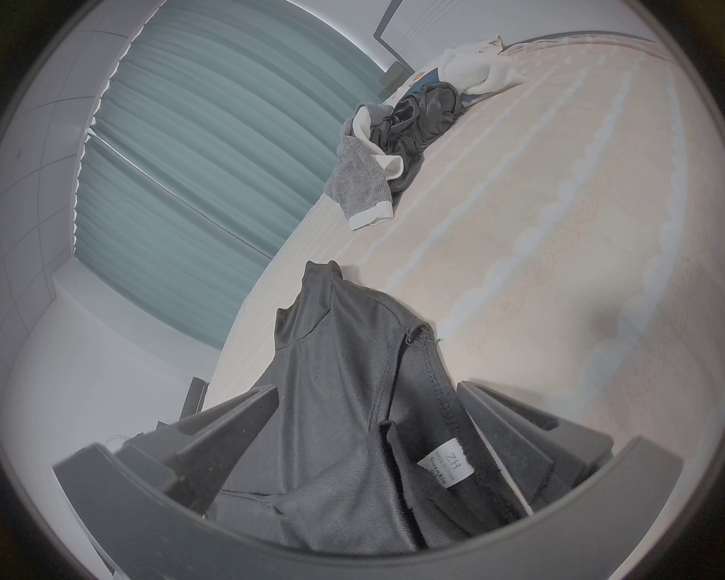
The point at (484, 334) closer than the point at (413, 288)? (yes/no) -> yes
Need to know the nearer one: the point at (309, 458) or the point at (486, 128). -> the point at (309, 458)
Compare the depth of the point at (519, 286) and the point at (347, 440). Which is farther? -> the point at (347, 440)
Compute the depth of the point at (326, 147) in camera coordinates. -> approx. 48.4 in
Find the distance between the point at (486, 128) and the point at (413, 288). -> approx. 10.1 in
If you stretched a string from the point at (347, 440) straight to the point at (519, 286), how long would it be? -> approx. 6.0 in
